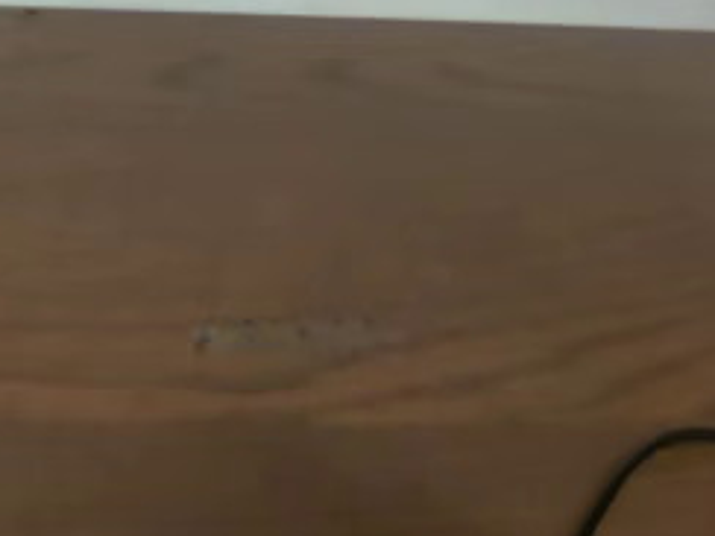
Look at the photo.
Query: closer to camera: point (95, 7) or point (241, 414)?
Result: point (241, 414)
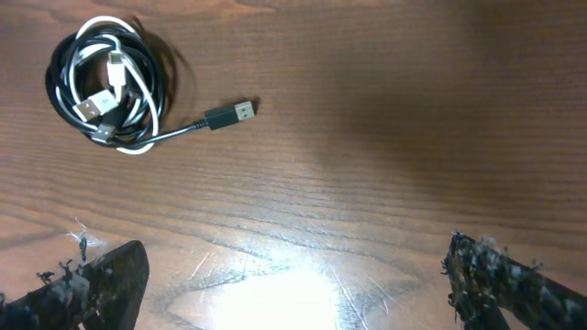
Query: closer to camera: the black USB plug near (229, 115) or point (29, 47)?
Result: the black USB plug near (229, 115)
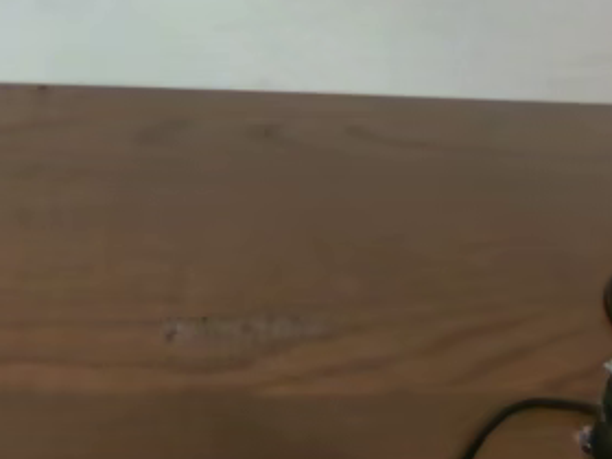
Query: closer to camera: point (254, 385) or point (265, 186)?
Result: point (254, 385)
